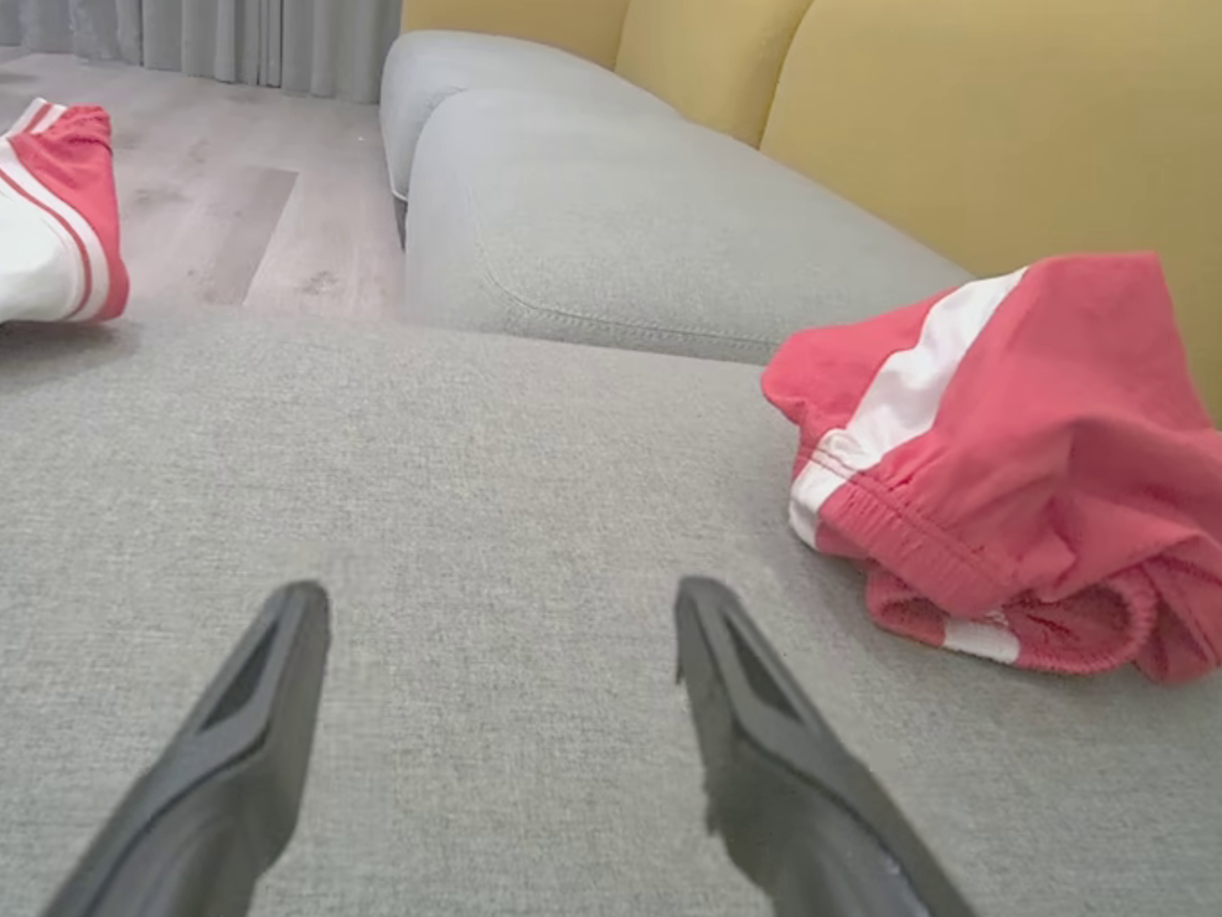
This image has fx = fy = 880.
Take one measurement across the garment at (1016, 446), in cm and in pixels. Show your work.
Real span ≈ 12.7 cm
Edge pixels: (968, 285), (1083, 671)
Apparent span = √((1083 − 968)² + (671 − 285)²) = 403 px
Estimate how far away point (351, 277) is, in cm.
160.6
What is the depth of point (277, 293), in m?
1.484
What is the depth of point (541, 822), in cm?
18.9
